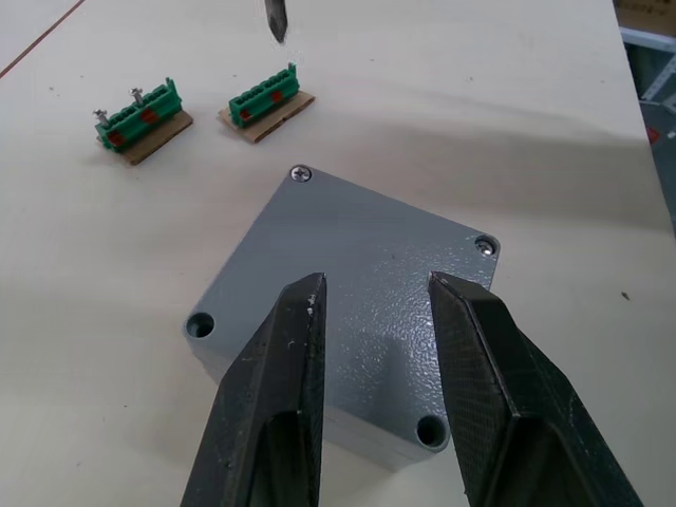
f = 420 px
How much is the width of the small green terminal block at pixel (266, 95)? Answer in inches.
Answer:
Around 0.6 inches across.
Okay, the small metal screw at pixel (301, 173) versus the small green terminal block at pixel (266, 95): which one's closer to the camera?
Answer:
It's the small metal screw.
